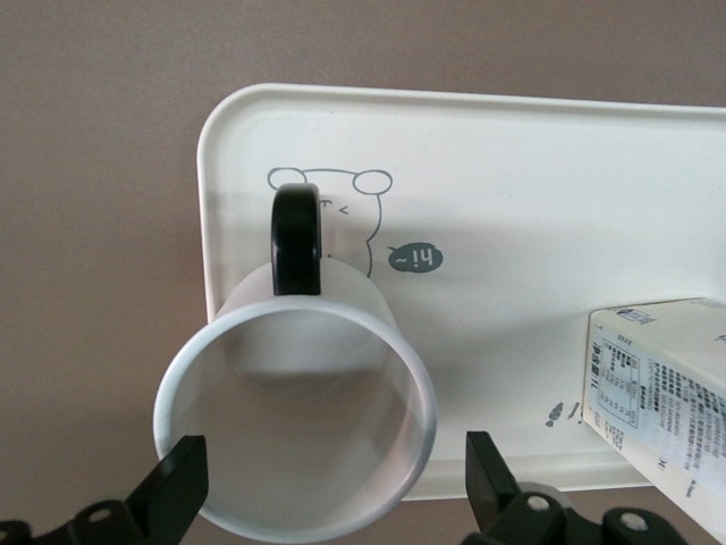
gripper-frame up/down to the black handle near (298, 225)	Up by 8.1 centimetres
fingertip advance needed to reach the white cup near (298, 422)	5.4 centimetres
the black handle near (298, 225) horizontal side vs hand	Left
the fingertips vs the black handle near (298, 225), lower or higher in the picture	Lower
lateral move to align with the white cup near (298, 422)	Left by 2.4 centimetres
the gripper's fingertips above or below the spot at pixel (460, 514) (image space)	Above
